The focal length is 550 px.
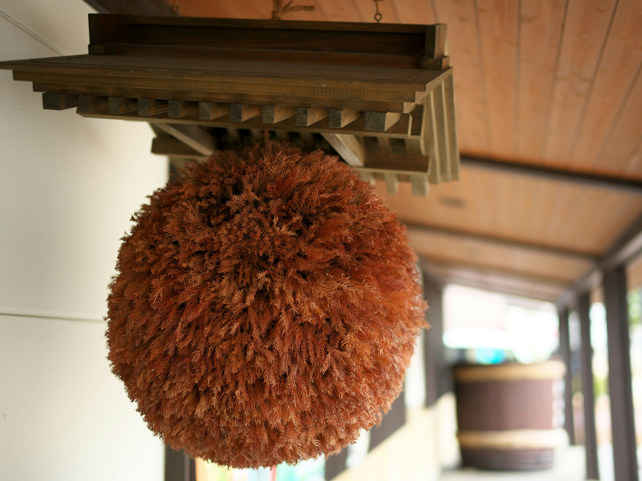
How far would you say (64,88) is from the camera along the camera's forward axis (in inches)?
39.5

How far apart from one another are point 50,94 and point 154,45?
251mm

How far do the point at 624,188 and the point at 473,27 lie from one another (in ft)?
4.95

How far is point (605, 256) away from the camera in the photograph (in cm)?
427

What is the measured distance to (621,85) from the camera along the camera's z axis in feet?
6.17

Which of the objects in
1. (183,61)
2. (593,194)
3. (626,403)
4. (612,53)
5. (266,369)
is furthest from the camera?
(626,403)

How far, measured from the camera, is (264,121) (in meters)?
0.99

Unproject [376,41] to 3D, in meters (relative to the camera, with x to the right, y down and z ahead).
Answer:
(0.11, -0.40, 1.10)

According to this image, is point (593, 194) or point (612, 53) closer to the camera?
point (612, 53)

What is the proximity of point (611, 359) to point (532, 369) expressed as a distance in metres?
2.09

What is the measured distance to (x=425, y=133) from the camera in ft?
4.67

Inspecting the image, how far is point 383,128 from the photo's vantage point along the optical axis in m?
0.94

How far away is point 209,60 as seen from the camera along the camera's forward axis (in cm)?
110

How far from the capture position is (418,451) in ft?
18.6

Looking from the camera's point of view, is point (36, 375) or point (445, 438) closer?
point (36, 375)

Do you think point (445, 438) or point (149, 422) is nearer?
point (149, 422)

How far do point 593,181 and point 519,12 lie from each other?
1477mm

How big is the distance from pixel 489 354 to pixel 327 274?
9098 millimetres

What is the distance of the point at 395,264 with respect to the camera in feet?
3.47

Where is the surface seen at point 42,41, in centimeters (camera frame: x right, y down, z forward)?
(-66, -47, 131)

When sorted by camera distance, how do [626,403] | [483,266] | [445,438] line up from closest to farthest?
1. [626,403]
2. [483,266]
3. [445,438]

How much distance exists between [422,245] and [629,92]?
3.80 meters

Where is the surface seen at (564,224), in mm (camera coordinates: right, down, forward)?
(1682, -113, 3770)
